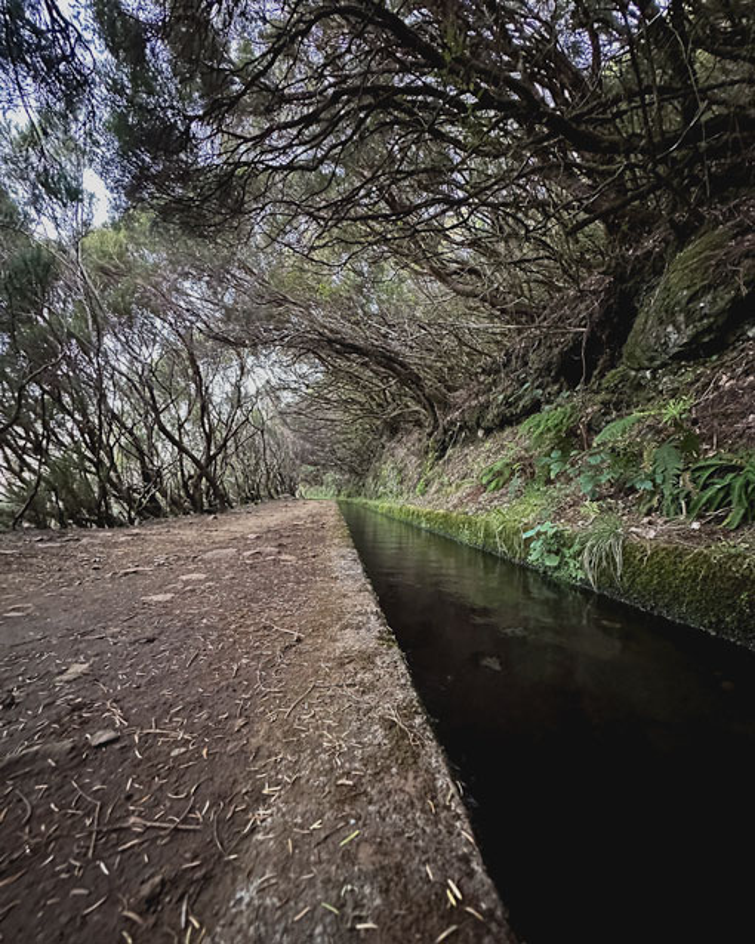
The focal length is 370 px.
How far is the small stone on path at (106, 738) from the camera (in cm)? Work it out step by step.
Endpoints: (88, 743), (119, 731)
Physical size ≈ 7.8 cm
Size in the image = √((119 − 88)² + (743 − 731)²) = 33 px
Distance = focal length × physical size / size in the image = 370 × 7.8 / 33 = 87.5 cm
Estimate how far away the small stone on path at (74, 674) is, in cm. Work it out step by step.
Endpoints: (55, 681), (90, 664)
Physical size ≈ 12.0 cm
Size in the image = √((90 − 55)² + (681 − 664)²) = 39 px
Distance = focal length × physical size / size in the image = 370 × 12.0 / 39 = 113.8 cm
